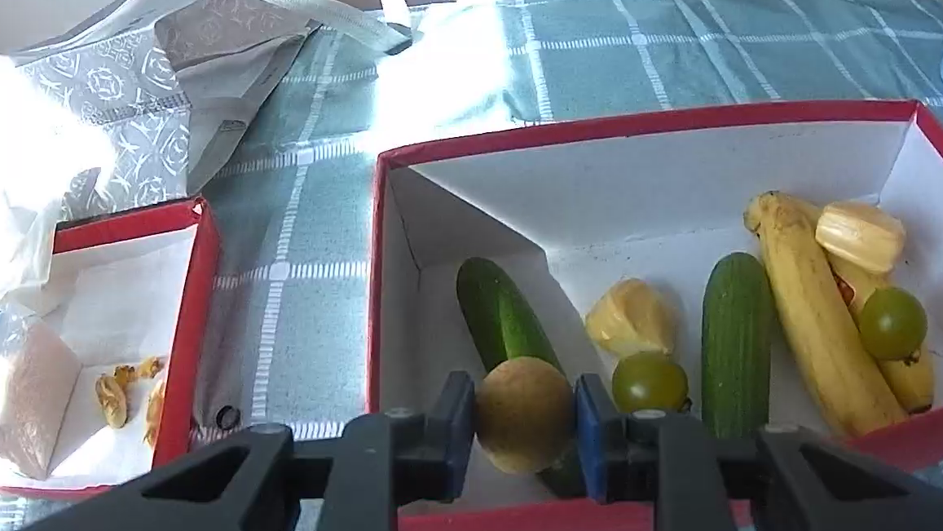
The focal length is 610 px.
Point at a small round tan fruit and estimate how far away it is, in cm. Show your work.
Position in the image: (522, 400)
Opposite edges: (524, 357), (524, 473)
Size in the image = 473 − 357 = 116 px
True size ≈ 2.9 cm
Distance = focal length × true size ÷ size in the image = 610 × 2.9 ÷ 116 = 15.2 cm
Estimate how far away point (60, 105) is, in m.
0.34
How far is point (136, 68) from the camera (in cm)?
32.9
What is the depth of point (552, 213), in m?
0.33
